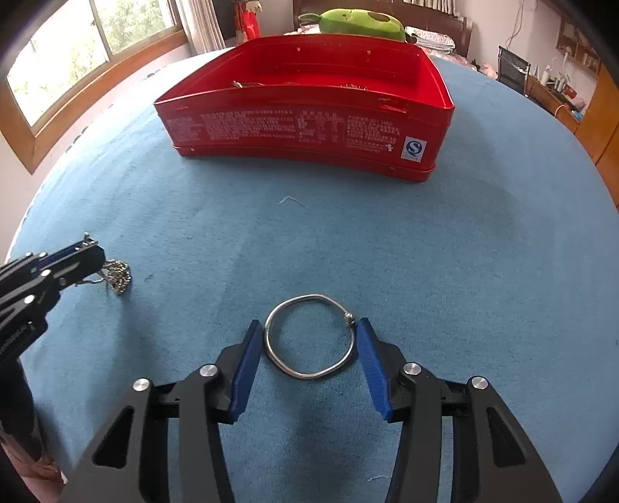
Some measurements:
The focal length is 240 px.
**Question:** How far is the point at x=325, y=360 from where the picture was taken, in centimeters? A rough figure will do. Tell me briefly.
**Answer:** Approximately 12 cm.

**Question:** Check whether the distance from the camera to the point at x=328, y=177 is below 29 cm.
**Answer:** Yes.

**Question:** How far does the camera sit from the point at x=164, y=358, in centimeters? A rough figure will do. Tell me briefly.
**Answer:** Its depth is about 12 cm.

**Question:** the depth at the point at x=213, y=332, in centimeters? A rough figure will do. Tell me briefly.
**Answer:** I'd estimate 12 cm.

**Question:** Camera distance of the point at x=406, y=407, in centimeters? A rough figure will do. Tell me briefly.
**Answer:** I'd estimate 6 cm.

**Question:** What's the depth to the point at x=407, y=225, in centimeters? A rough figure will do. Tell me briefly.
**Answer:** That's 15 cm.

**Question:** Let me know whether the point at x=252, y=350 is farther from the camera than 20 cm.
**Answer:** No.

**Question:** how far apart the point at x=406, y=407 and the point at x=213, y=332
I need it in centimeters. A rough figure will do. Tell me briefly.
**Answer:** Straight line: 11 cm.

